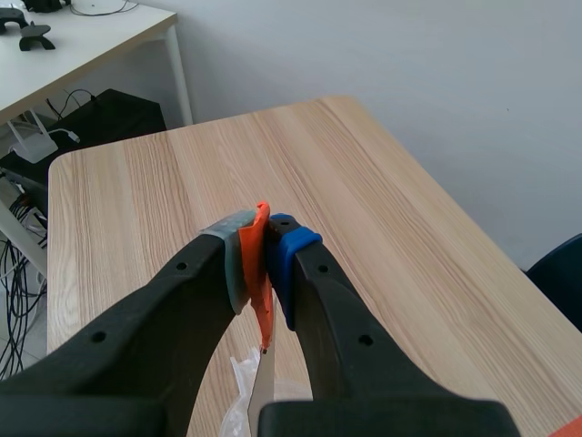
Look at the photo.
From where the camera stands, is the point at column 452, row 279 or the point at column 174, row 285 closer?
Answer:
point at column 174, row 285
Give me the direct distance from the point at column 408, row 255 to the point at column 72, row 293. Answer in centimeters. Digits only.
Answer:
45.3
Depth to the point at column 65, row 186, please. Answer in centimeters. Digits only.
Answer:
57.3
